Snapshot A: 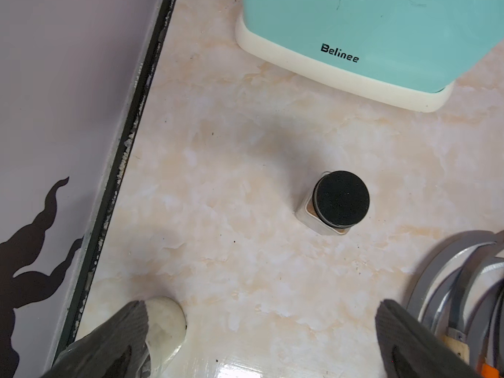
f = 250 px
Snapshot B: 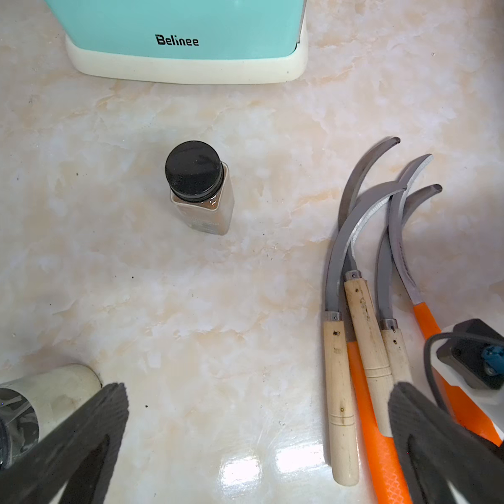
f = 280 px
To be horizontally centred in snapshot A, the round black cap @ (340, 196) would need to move left.
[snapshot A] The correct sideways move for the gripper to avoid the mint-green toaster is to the left.
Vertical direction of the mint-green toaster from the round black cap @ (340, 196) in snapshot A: up
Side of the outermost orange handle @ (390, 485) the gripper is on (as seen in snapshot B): left
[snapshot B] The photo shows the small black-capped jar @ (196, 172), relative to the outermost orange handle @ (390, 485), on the left.
